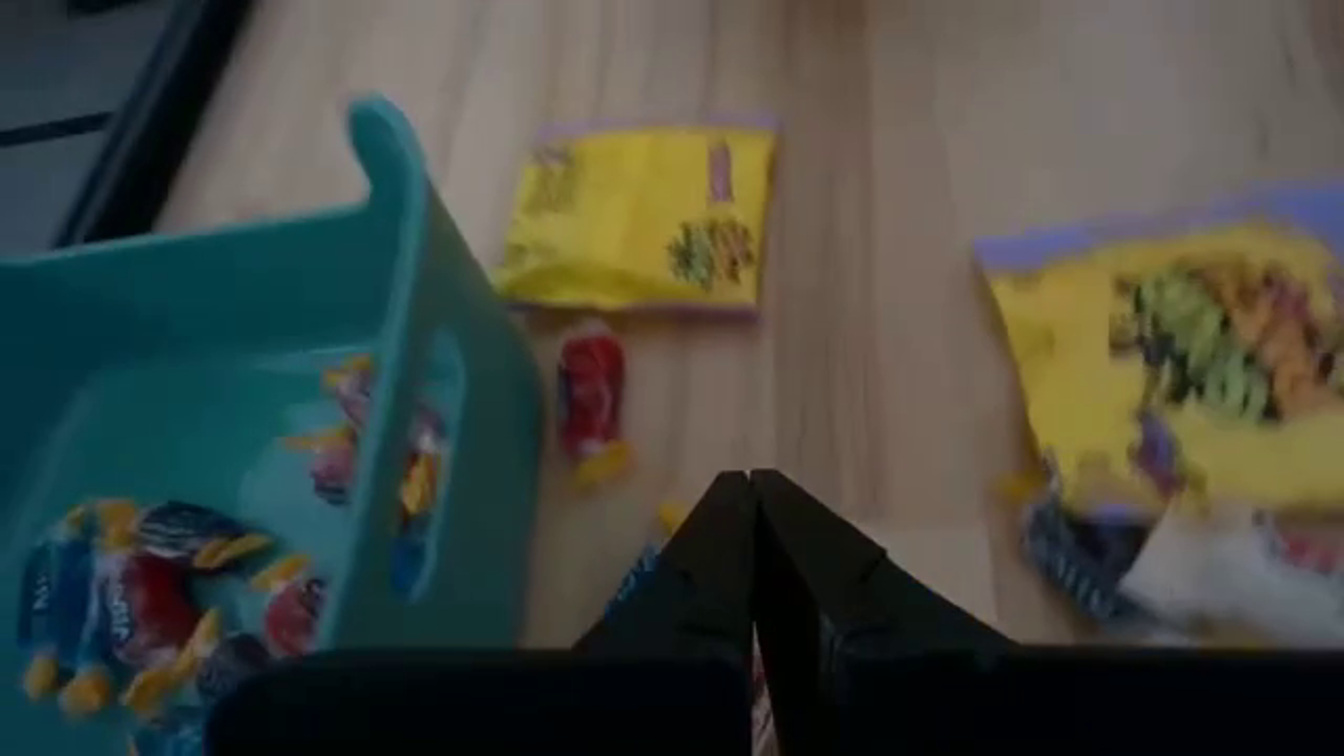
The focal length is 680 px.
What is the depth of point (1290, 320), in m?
0.132
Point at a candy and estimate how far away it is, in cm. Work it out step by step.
Position in the image: (591, 353)
Edges: (560, 404), (621, 401)
Size in the image = √((621 - 560)² + (404 - 401)²) = 61 px
Physical size ≈ 1.6 cm
Distance = focal length × physical size / size in the image = 680 × 1.6 / 61 = 17.8 cm
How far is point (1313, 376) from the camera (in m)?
0.126
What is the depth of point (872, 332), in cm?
17.0
